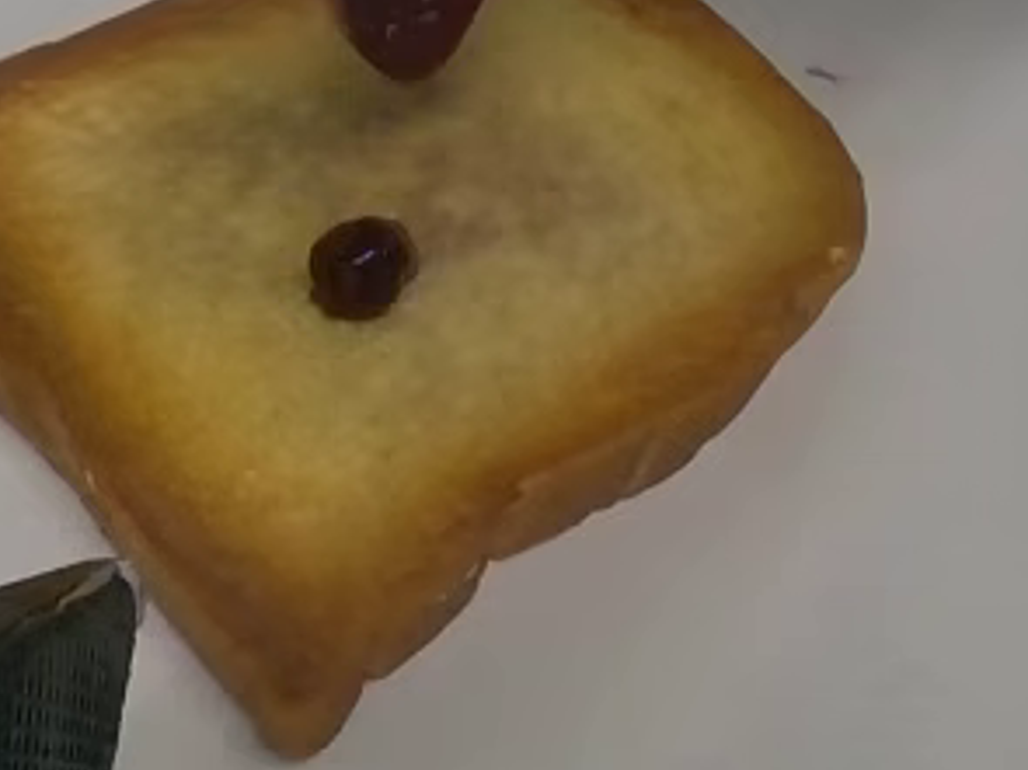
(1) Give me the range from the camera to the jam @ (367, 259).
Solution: The jam @ (367, 259) lies at roughly 18.6 cm from the camera.
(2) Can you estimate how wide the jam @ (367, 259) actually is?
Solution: To grasp the jam @ (367, 259), the gripper must open about 1.5 cm.
